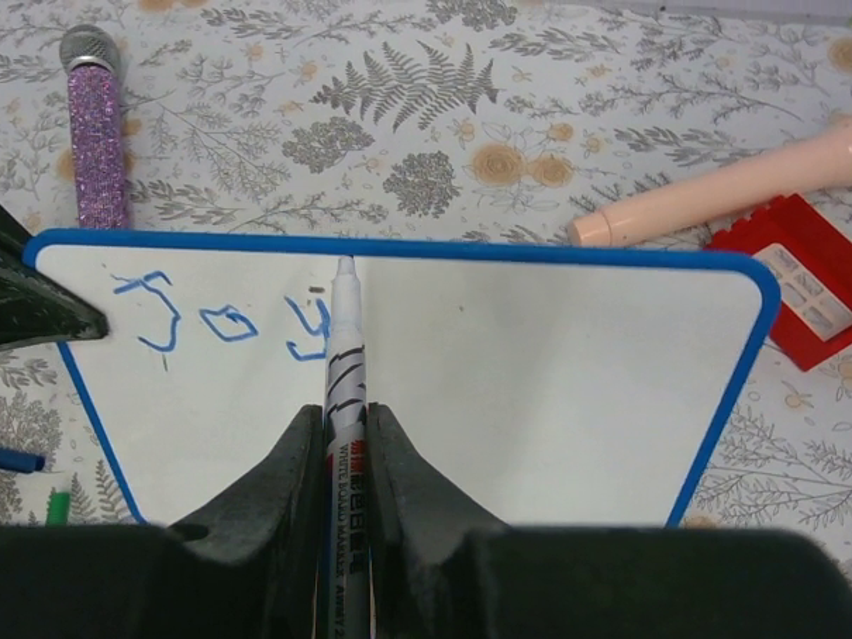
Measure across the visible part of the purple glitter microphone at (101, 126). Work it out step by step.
Actual size ~ 4.0 cm
Edges: (70, 130), (121, 124)
Size in the image = sqrt((121 - 70)**2 + (130 - 124)**2) = 51 px
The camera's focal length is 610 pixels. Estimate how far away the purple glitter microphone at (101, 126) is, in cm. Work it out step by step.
Depth = focal length * actual size / size in the image = 610 * 4.0 / 51 = 47.8 cm
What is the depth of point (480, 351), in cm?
20.4
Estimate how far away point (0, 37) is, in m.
0.61
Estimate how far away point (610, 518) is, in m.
0.26
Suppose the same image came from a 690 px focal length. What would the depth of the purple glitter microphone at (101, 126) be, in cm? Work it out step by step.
Depth = focal length * actual size / size in the image = 690 * 4.0 / 51 = 54.1 cm
